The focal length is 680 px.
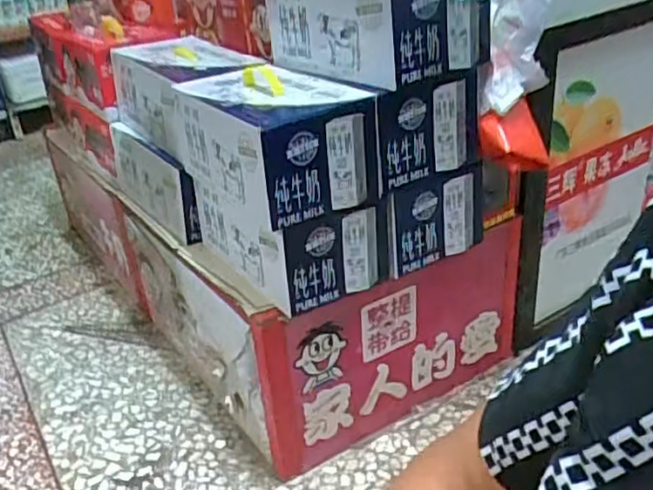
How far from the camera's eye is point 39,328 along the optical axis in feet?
5.035

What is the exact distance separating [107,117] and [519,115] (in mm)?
793

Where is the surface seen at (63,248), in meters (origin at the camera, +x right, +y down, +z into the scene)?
(-0.751, 0.009, 1.906)

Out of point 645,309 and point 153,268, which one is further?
point 153,268

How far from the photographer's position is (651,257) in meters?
0.221

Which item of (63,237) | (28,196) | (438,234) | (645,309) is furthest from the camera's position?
(28,196)

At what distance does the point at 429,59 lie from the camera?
919 millimetres

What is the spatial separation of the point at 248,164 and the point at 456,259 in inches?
16.01

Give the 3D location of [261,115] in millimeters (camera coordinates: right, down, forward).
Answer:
(-83, -166, 873)

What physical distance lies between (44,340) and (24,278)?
31.8 cm

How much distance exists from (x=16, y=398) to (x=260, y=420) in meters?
0.561

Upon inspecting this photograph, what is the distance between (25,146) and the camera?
8.817 ft

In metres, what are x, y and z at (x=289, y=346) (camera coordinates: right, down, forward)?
(-0.054, 0.145, 0.977)

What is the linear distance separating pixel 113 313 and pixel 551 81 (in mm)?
1064

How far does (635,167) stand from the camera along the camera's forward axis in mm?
1395

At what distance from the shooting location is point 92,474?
1125 millimetres

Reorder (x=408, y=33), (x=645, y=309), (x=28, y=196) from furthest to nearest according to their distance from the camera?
(x=28, y=196), (x=408, y=33), (x=645, y=309)

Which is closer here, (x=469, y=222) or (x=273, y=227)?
(x=273, y=227)

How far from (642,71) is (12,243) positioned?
1648 mm

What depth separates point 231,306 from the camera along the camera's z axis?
1.007 meters

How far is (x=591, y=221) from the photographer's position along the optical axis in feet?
4.457

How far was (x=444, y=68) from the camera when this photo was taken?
0.943 m
